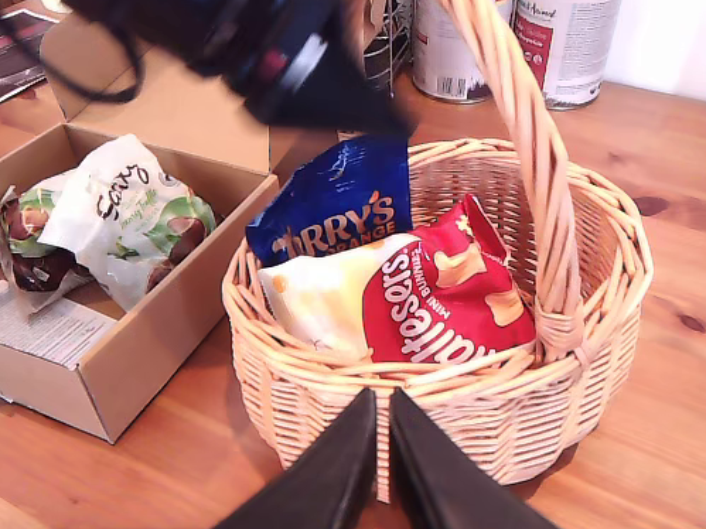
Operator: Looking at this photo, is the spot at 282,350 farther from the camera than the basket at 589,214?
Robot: nope
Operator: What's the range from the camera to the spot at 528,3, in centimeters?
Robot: About 61.1 centimeters.
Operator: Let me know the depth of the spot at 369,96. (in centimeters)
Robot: It's about 27.3 centimeters away.
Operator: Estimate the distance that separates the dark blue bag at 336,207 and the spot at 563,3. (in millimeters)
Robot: Close to 394 millimeters.
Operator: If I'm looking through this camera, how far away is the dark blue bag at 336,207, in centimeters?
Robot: Depth: 32.2 centimeters.
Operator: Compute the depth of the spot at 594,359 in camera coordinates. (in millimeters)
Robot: I'd say 267 millimeters.
